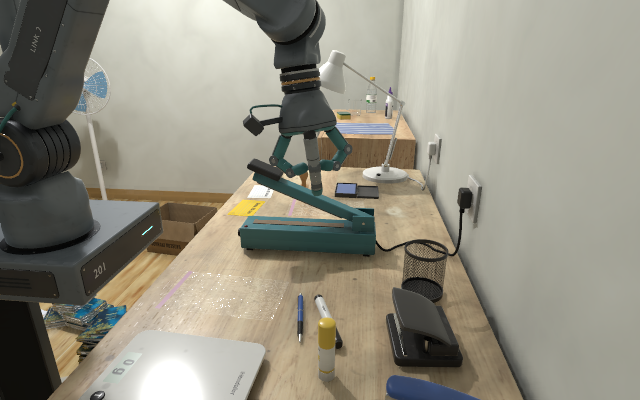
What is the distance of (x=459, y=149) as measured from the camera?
1034 millimetres

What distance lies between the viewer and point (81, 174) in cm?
347.5

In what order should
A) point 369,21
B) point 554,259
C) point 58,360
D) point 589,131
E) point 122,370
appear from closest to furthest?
point 589,131, point 554,259, point 122,370, point 58,360, point 369,21

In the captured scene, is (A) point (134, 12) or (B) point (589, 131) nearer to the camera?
(B) point (589, 131)

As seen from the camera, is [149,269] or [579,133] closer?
[579,133]

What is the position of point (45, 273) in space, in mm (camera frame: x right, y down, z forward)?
(-462, 124, 675)

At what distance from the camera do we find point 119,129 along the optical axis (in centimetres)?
329.3

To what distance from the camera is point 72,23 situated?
593 mm

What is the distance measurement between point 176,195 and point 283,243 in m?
2.749

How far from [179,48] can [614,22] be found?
3.090 metres

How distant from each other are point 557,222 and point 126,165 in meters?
3.497

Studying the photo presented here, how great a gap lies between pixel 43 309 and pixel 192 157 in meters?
1.610

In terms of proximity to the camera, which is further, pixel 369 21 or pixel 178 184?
pixel 178 184

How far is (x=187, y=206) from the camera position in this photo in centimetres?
273.4

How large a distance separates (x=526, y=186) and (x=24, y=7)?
2.610ft

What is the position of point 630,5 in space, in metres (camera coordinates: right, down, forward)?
(0.299, -0.187, 0.386)

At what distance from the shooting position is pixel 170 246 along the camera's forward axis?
8.320ft

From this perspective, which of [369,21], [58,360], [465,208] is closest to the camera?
[465,208]

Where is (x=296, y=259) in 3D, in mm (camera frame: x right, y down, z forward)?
(-54, 137, 927)

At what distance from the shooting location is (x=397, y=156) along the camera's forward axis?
1.815 m

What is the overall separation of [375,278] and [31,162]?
2.175ft

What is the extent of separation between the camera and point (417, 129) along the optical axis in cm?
183.0

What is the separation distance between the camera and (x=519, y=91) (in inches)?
25.67
